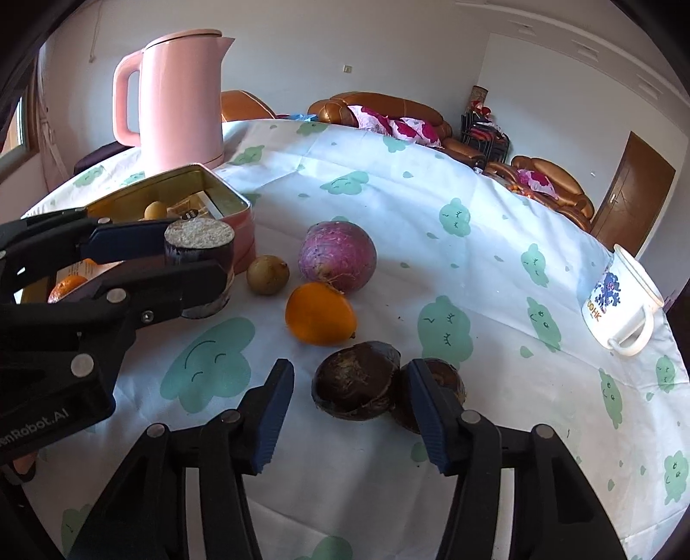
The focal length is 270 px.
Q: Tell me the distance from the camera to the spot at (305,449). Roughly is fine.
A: 4 inches.
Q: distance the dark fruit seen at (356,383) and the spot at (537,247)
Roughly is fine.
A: 13 inches.
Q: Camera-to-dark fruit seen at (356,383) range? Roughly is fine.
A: 4 inches.
